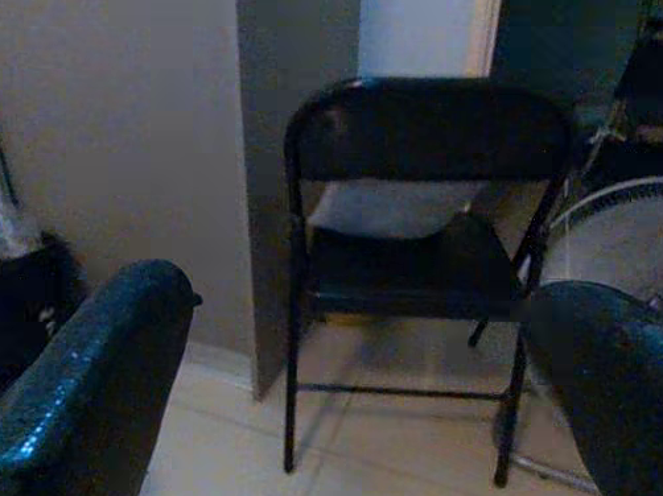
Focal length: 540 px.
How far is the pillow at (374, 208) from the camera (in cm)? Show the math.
Real size ~ 25.5 cm
Endpoints: (316, 207), (459, 211)
Size in pixels = sqrt((459 - 316)**2 + (211 - 207)**2) = 143 px
Distance = focal length * real size / size in pixels = 540 * 25.5 / 143 = 96.3 cm
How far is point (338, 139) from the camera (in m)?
0.780
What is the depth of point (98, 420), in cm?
6.4
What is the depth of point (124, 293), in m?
0.082
